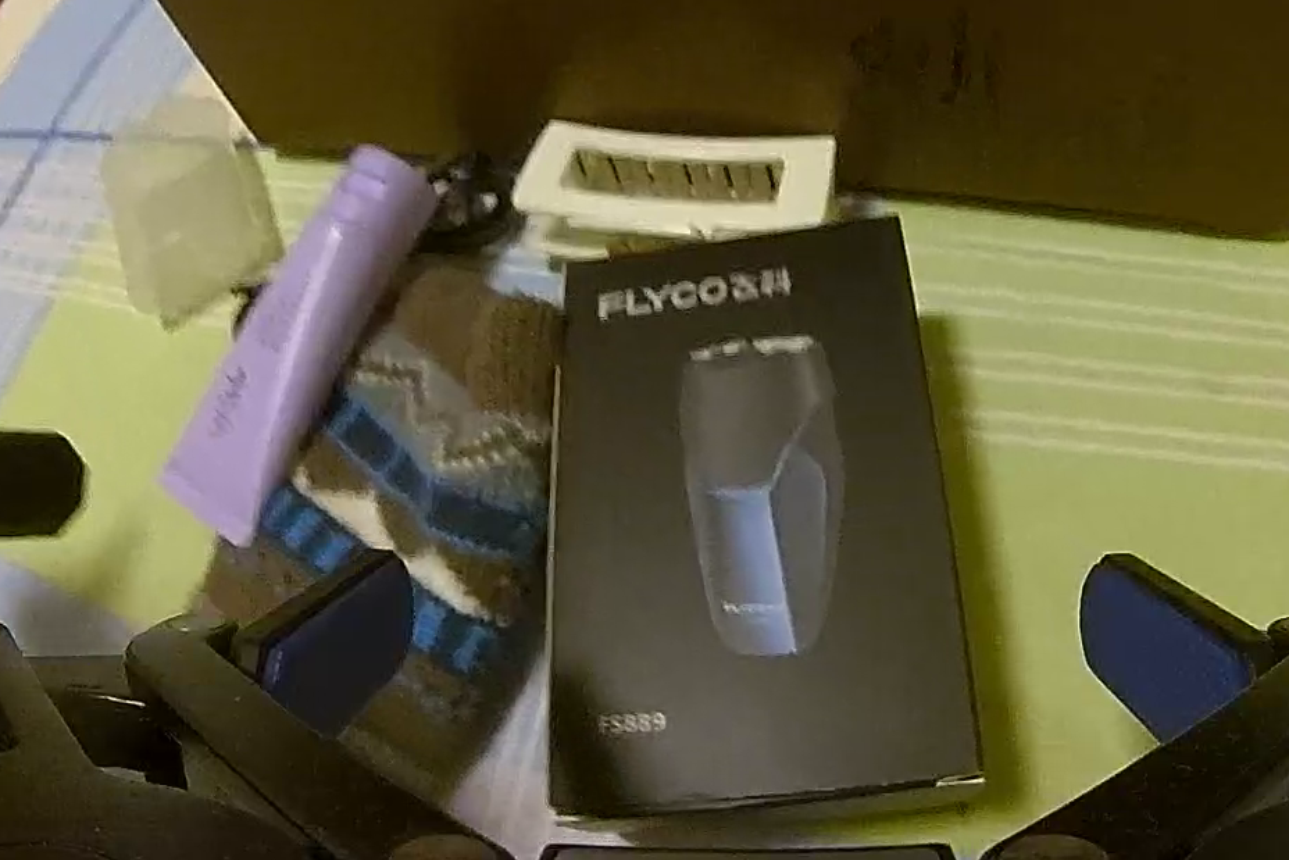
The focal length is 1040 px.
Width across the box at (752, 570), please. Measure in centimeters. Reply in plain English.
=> About 7.7 centimetres, judging by the image.
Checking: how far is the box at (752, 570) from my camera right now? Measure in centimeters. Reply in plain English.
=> 19.2 centimetres or so.
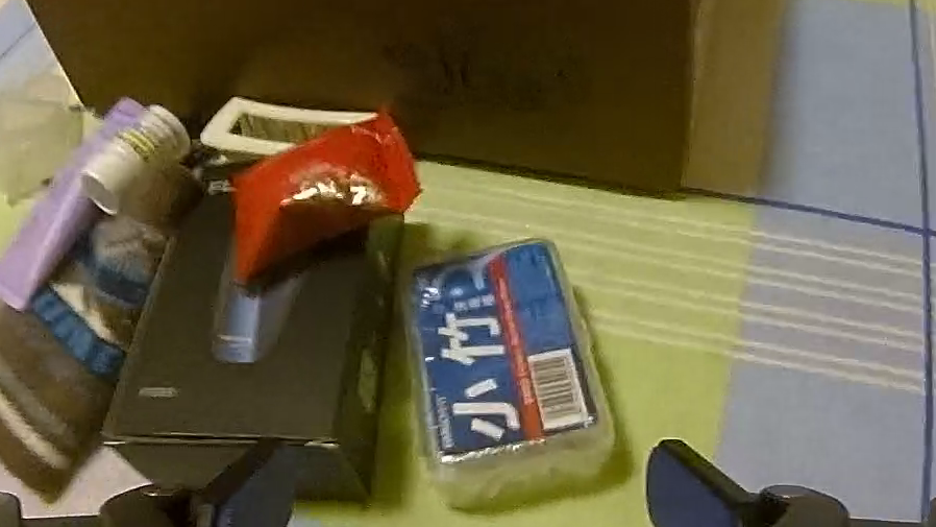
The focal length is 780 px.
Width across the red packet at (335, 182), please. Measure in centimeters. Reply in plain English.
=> About 3.3 centimetres, judging by the image.
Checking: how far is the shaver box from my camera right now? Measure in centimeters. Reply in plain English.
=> 23.4 centimetres or so.
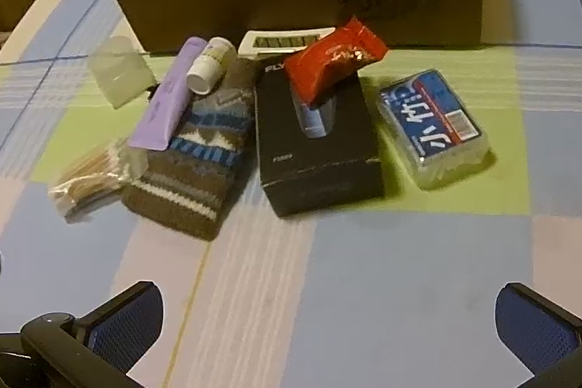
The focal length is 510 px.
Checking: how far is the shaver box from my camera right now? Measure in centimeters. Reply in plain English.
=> 33.4 centimetres or so.
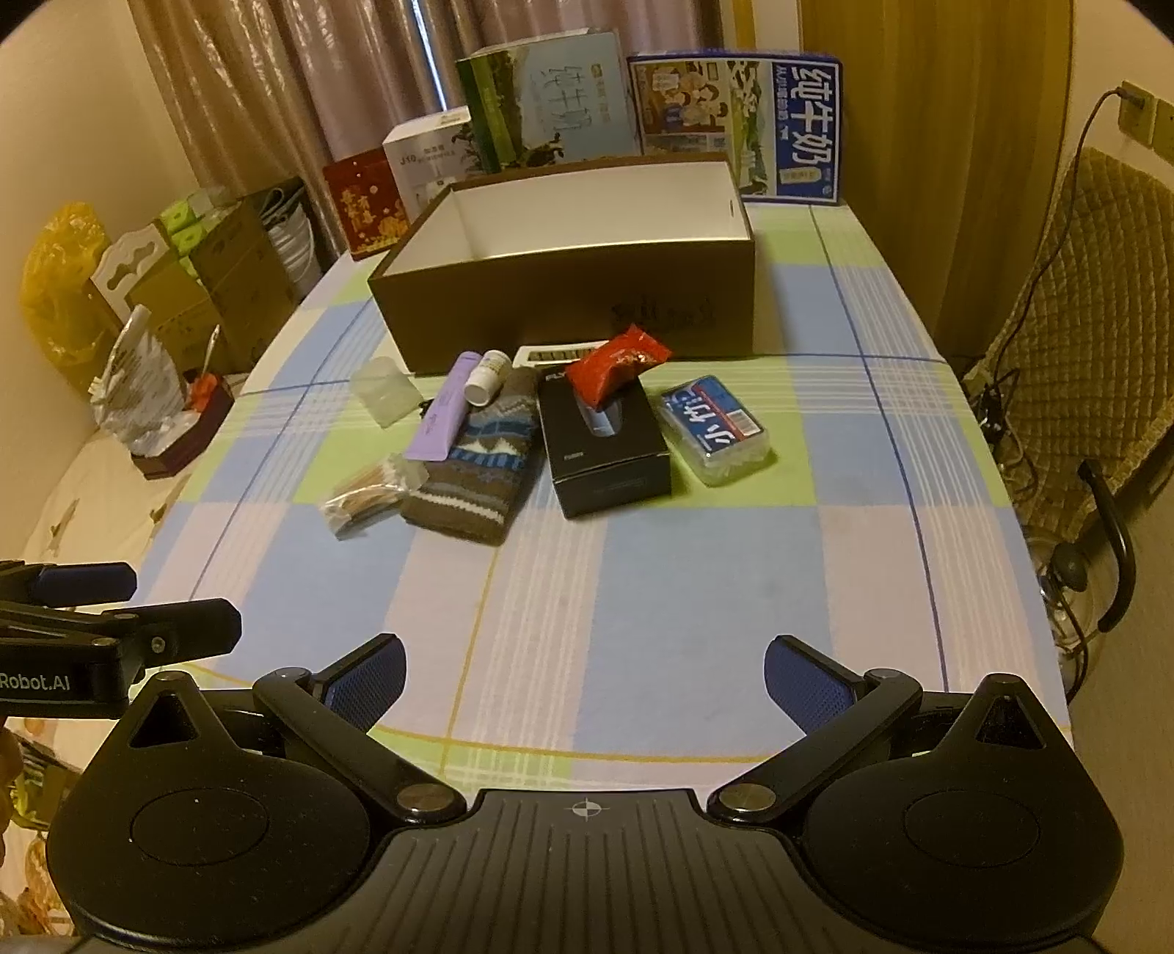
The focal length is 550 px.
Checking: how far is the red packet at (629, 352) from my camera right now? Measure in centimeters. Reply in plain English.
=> 38.6 centimetres or so.
